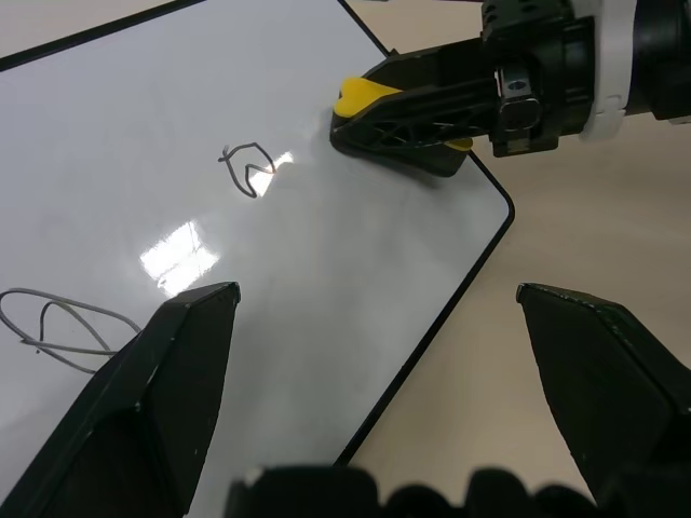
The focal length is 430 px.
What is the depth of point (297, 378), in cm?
16.9
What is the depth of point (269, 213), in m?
0.184
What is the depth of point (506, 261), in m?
0.254
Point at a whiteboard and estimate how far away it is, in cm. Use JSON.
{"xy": [349, 254], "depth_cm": 19.8}
